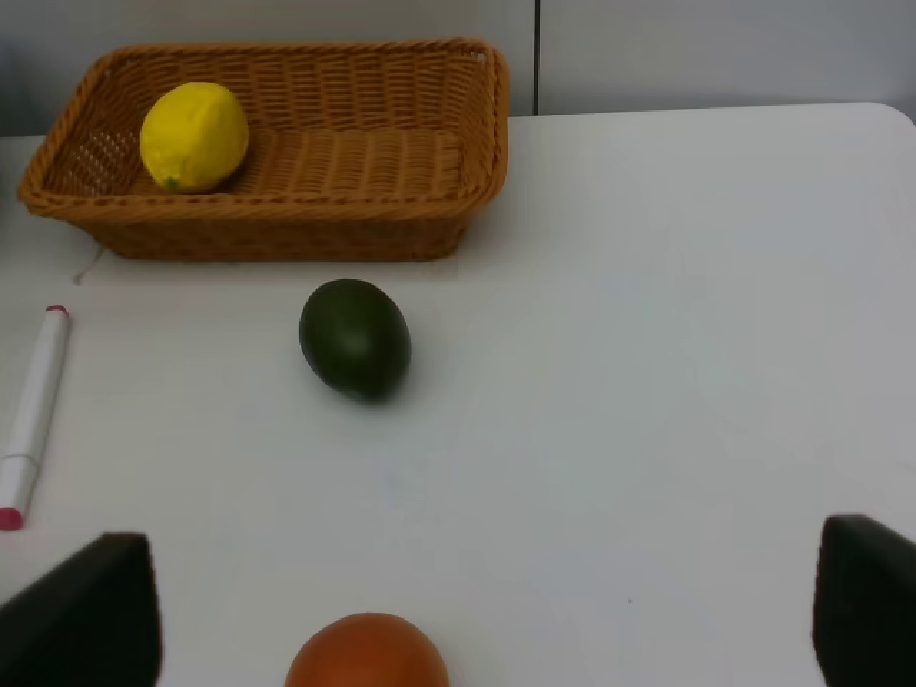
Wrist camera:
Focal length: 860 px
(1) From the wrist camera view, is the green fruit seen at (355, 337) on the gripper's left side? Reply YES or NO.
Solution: YES
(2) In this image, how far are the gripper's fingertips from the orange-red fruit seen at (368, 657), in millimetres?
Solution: 235
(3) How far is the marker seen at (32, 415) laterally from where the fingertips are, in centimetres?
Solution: left: 24.0
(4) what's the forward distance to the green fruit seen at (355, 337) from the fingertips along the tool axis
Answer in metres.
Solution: 0.328
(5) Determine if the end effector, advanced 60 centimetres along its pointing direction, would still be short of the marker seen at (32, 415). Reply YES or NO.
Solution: NO
